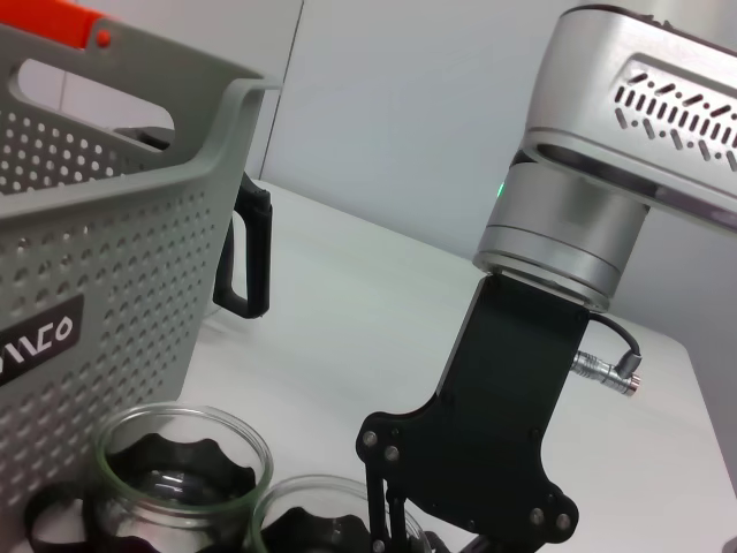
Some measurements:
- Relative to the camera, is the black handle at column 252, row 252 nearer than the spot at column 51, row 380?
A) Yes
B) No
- B
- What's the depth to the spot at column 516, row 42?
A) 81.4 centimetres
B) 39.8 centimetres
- A
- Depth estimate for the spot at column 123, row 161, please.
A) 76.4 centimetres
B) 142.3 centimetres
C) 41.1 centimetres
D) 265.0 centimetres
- C
